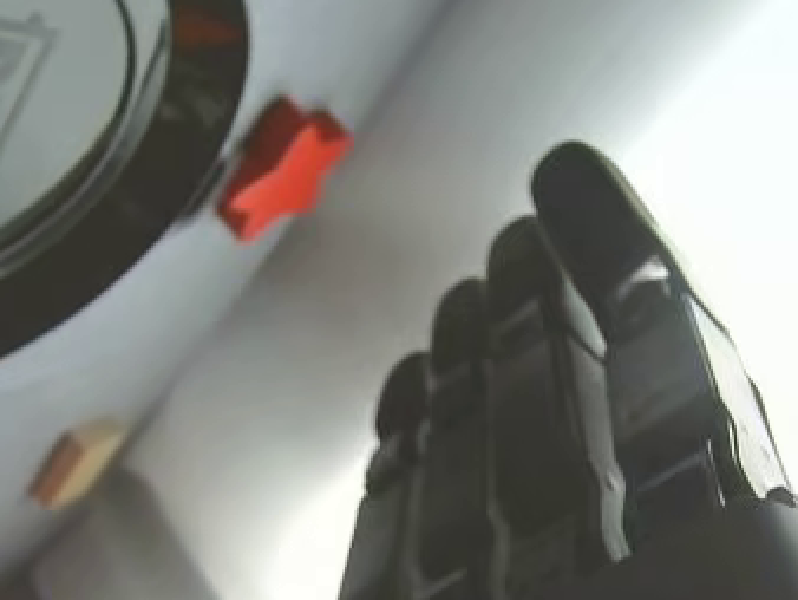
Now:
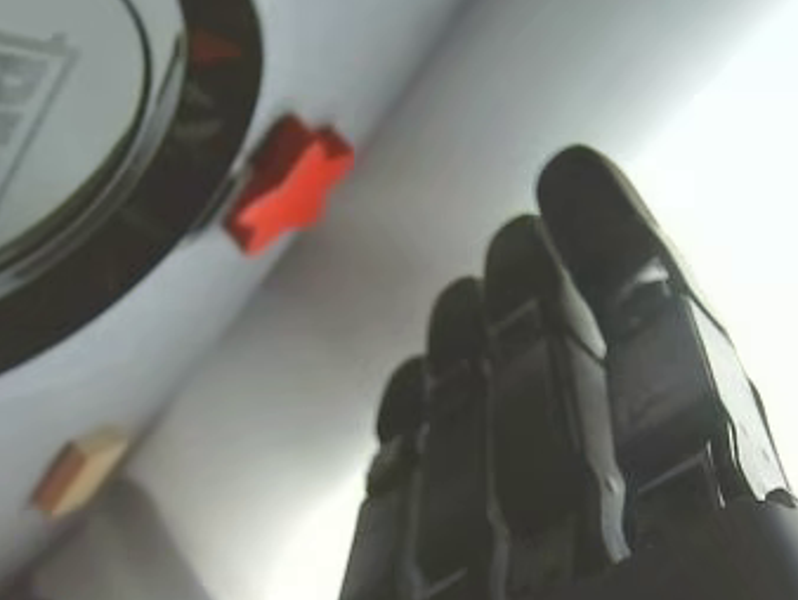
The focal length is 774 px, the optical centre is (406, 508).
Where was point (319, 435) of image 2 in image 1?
[320, 425]
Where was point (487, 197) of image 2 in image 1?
[487, 181]
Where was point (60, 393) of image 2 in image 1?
[54, 383]
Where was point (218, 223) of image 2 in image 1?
[210, 208]
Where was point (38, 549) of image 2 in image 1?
[39, 541]
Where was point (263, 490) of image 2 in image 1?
[262, 481]
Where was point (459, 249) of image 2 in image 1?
[456, 237]
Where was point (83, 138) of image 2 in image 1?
[67, 121]
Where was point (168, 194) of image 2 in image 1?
[157, 180]
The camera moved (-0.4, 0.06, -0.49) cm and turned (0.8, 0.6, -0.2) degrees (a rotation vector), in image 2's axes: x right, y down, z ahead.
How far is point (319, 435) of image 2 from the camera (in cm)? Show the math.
Same point in image 1: (320, 425)
Lens distortion: small
Without the rotation = (320, 425) rotated by (-0.8, -0.6, 0.2) degrees = (312, 436)
Disparity in x = 312 - 319 = -7 px, too small to triangulate
Depth ~ 43.3 cm
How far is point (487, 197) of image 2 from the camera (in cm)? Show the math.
Same point in image 1: (487, 181)
Lens distortion: small
Without the rotation = (487, 181) rotated by (-0.8, -0.6, 0.2) degrees = (479, 194)
Disparity in x = 479 - 487 = -8 px, too small to triangulate
Depth ~ 34.8 cm
